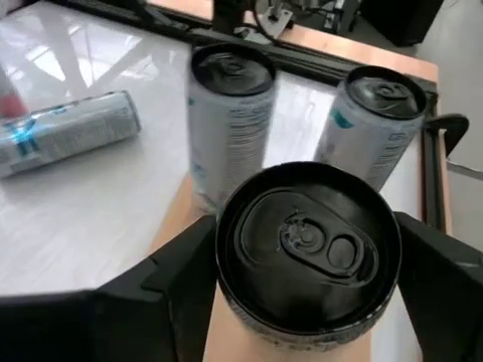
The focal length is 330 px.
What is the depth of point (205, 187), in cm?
25.0
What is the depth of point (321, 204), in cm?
10.3
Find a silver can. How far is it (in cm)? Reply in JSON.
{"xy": [23, 142], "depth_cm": 33.2}
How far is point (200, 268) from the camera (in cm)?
8.2
